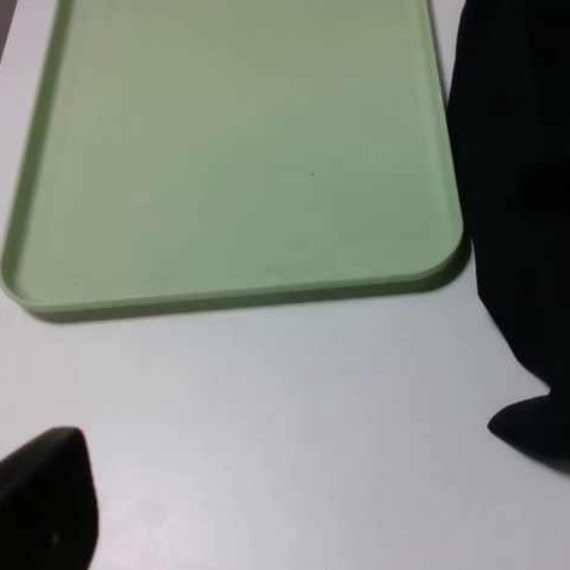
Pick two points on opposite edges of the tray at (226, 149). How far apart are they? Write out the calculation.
True size ≈ 26.5 cm
Opposite edges: (25, 156), (450, 156)
Apparent size = 450 − 25 = 425 px
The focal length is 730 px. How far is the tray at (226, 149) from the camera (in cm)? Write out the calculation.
Depth = focal length × true size ÷ apparent size = 730 × 26.5 ÷ 425 = 45.5 cm
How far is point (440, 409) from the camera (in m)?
0.36
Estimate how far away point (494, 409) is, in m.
0.36
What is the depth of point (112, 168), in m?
0.46
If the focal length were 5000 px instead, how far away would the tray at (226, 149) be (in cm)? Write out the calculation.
Depth = focal length × true size ÷ apparent size = 5000 × 26.5 ÷ 425 = 311.8 cm
